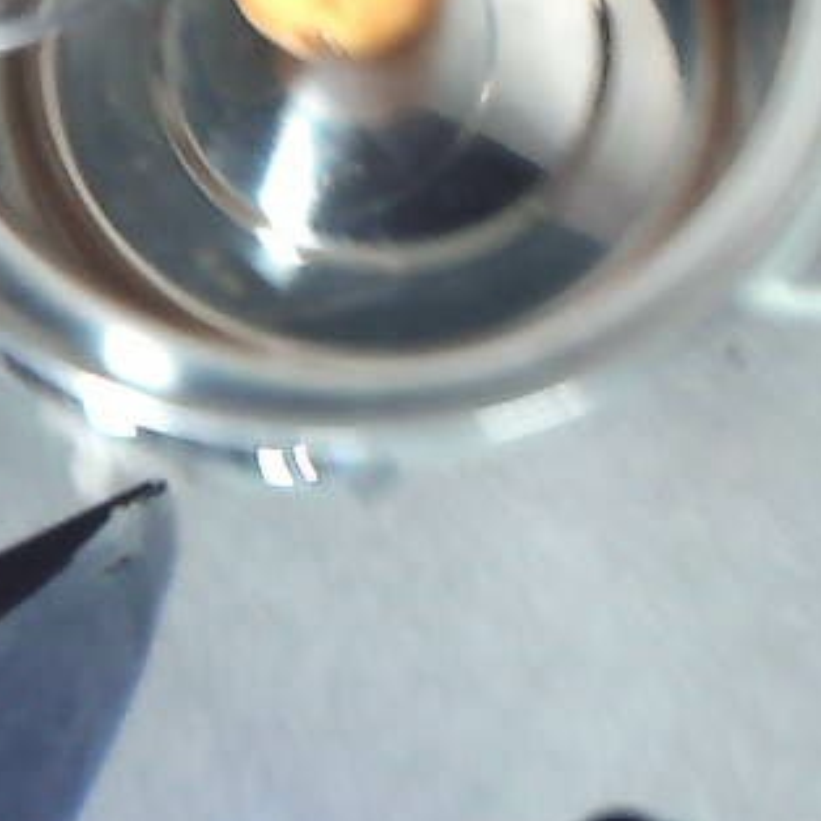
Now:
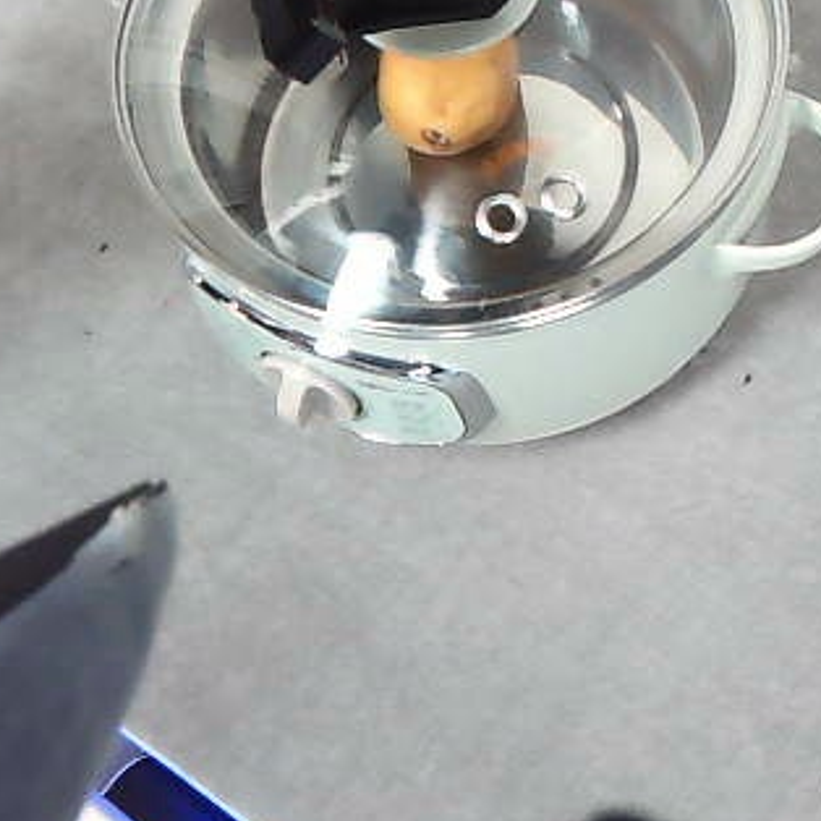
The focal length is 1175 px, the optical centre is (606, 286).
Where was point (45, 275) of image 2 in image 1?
out of view
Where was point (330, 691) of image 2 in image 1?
[171, 767]
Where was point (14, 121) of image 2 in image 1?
out of view
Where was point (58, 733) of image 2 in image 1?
on the gripper
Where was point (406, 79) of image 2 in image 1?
out of view
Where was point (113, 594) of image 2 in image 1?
on the gripper
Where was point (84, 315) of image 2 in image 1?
out of view
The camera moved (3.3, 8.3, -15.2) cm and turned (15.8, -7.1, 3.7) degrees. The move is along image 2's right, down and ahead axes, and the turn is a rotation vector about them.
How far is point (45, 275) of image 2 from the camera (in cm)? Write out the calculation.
In image 1: out of view, so can't triangulate
Estimated depth: about 53.9 cm
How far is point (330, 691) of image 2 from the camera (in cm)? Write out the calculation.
In image 1: (171, 767)
Lens distortion: small
Without the rotation = (171, 767) rotated by (-15.8, 7.1, -3.7) degrees = (318, 1204)
Shift in y = 1204 - 691 = 513 px
Pixels from centre = 1204 - 286 = 918 px
Depth = (focal length * move down - pixels from centre * move ahead) / shift = (1175 * 8.3 - 918 * (-15.2)) / 513 = (9752.5 - (-13953.6)) / 513 = 23706.1 / 513 = 46.2 cm
